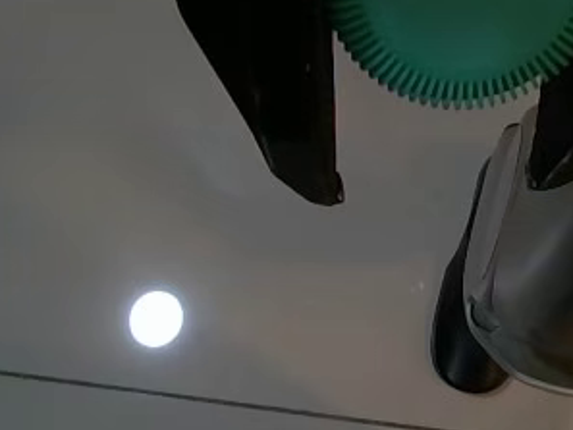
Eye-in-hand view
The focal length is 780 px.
In camera coordinates, the point at 462,421 has a depth of 61.2 cm.
Between the point at 388,78 and the point at 435,338, the nearer to the camera turns out to be the point at 388,78.
The camera sees the point at 392,427 at a depth of 61.7 cm.
